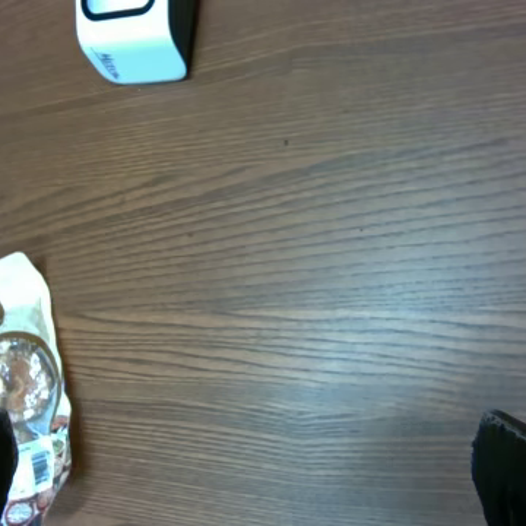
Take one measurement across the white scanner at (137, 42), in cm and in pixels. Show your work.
Real span ≈ 9.7 cm
Opposite edges: (79, 42), (192, 42)
Span in pixels = 192 - 79 = 113 px
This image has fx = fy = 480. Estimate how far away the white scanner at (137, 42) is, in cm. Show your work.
Depth = focal length · real span / span in pixels = 480 · 9.7 / 113 = 41.2 cm
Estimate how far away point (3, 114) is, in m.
0.503
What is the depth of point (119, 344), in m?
0.401
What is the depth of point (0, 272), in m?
0.441
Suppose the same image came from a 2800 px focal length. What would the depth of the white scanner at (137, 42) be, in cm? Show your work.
Depth = focal length · real span / span in pixels = 2800 · 9.7 / 113 = 240.4 cm
